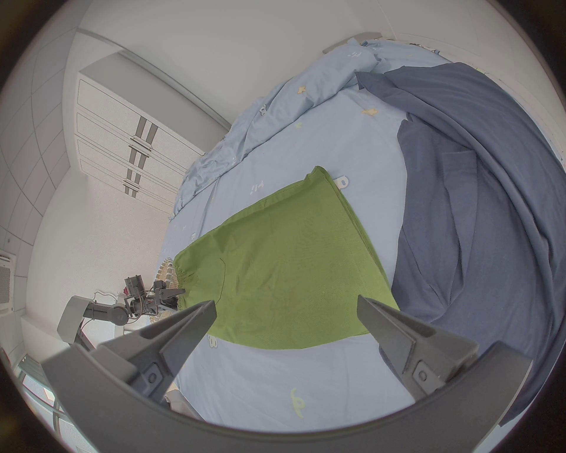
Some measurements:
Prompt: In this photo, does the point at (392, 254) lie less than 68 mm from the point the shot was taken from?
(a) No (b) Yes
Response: a

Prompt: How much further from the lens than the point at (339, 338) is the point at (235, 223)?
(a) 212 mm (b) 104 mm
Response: a

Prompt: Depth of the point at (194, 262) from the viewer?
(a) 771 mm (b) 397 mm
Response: b

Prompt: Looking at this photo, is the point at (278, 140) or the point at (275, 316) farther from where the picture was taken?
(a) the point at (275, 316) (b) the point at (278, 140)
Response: b

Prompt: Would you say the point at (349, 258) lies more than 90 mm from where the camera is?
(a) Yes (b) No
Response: a

